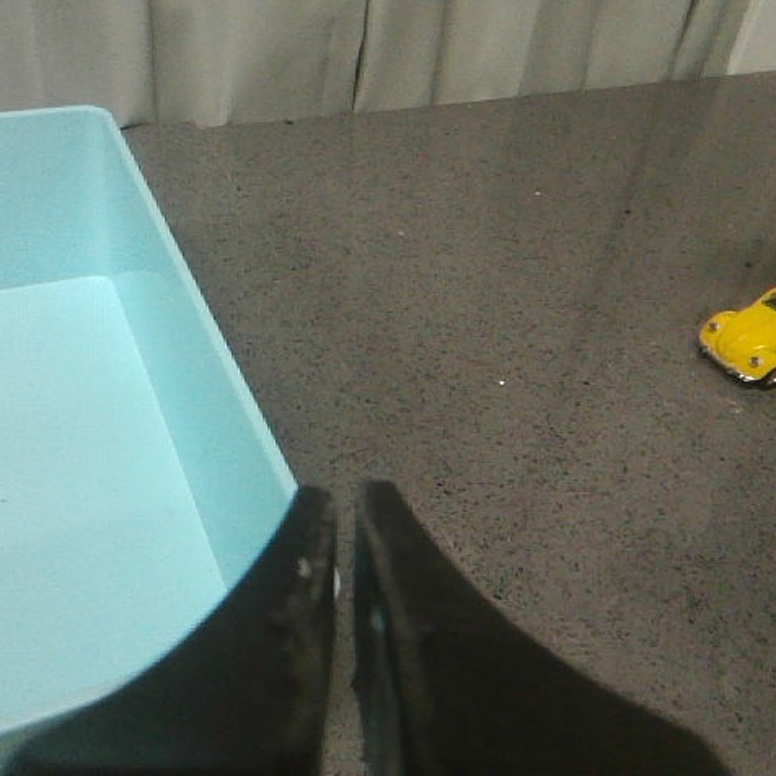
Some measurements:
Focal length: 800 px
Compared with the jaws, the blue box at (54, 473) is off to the left.
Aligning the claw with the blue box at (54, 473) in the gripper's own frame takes 0.125 meters left and 0.105 meters down.
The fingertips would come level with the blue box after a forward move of 0.222 meters.
